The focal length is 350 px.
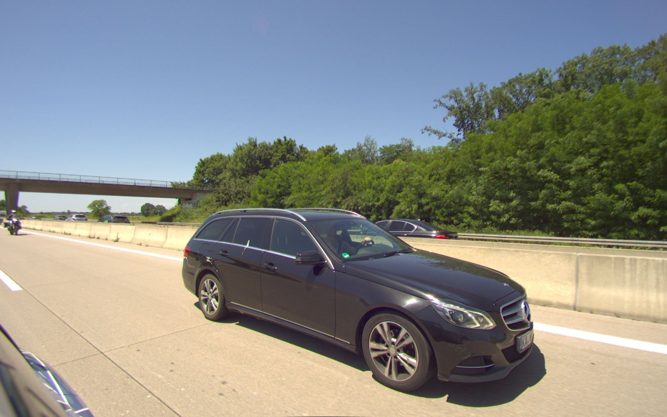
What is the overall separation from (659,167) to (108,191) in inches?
2639

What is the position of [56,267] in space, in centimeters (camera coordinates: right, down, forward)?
(-746, 160, 949)

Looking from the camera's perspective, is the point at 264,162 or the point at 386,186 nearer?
the point at 386,186

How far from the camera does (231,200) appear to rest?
58191 millimetres

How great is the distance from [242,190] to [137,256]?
4646cm

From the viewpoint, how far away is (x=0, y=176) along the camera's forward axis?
159 feet

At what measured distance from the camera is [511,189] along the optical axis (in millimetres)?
27007

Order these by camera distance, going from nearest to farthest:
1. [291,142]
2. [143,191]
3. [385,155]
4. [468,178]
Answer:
1. [468,178]
2. [143,191]
3. [291,142]
4. [385,155]

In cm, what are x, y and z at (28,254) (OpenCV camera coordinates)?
(-1090, 169, 1260)

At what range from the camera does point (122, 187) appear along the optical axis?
57.1m

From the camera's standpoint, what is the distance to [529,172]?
24441mm

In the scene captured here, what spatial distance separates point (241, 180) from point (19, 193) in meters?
31.7

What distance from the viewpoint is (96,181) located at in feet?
181

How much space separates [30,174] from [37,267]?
54.3 metres

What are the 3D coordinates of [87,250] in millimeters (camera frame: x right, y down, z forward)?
(-9717, 1693, 13993)

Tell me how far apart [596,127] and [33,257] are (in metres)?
30.4

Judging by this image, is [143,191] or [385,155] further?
[385,155]

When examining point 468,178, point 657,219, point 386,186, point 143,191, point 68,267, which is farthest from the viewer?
point 143,191

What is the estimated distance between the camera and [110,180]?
185 feet

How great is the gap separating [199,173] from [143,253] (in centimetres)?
6750

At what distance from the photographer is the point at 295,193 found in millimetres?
42467

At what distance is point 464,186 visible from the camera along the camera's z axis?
3023 centimetres

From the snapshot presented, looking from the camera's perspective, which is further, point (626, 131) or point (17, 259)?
point (626, 131)
